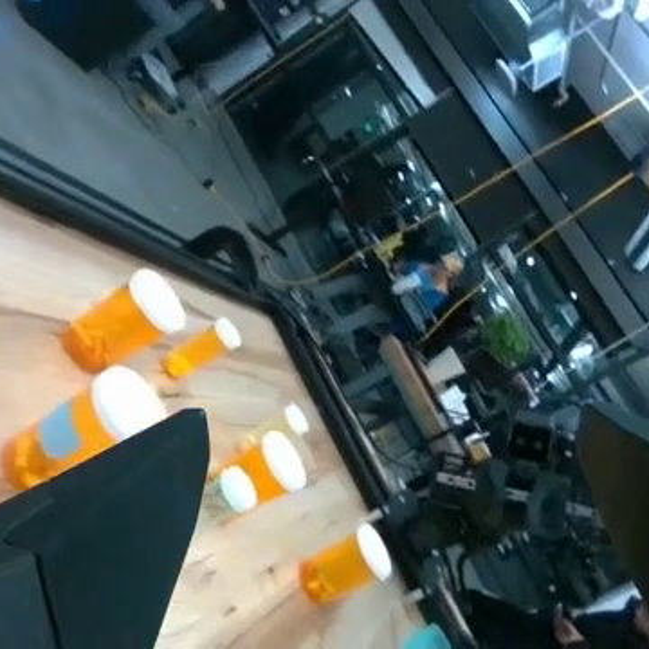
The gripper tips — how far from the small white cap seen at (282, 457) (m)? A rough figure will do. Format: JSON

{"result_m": 0.31}

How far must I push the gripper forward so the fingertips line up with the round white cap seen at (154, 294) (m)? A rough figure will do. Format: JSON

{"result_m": 0.25}

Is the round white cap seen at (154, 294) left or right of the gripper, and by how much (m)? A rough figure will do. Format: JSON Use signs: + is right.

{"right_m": -0.12}

